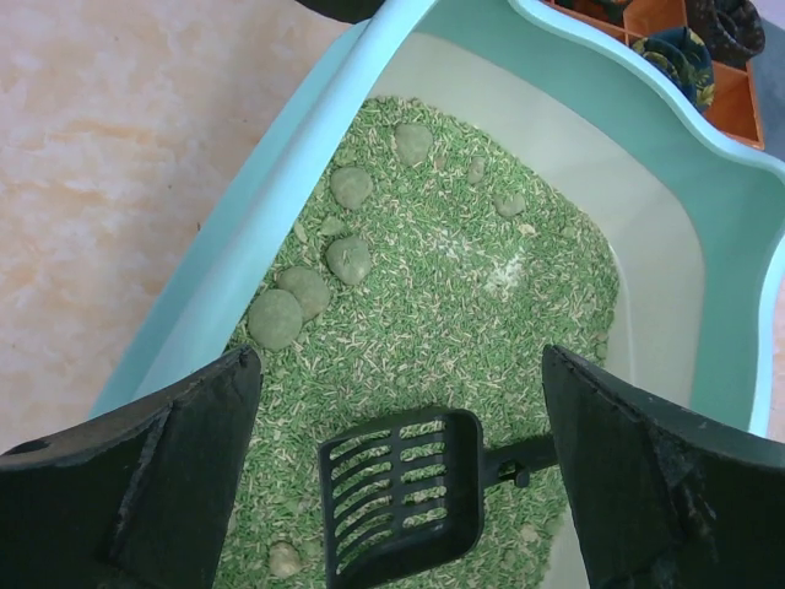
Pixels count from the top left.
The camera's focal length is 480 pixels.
Operator: Working up from the photo's lower edge, would the green granular litter be met later than the handle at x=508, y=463?
Robot: yes
Operator: In a Cartesian frame with y pointing up over the image, would subtracting the y of the green granular litter from the y of the handle give a positive or negative number?
Robot: negative
